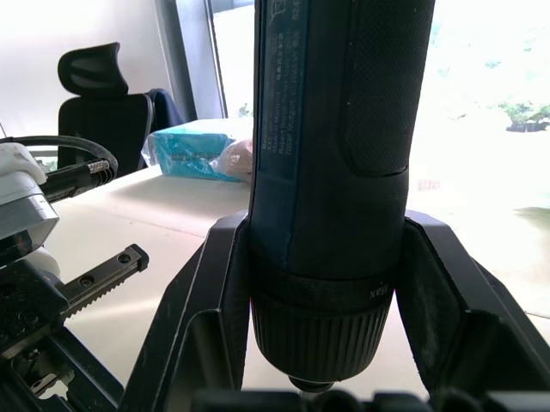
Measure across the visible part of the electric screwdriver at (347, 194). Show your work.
Real size ≈ 3.4 cm
Edges: (252, 191), (406, 196)
Apparent size = √((406 − 252)² + (196 − 191)²) = 154 px
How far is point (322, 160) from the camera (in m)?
0.07
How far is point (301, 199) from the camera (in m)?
0.07
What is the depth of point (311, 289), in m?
0.07
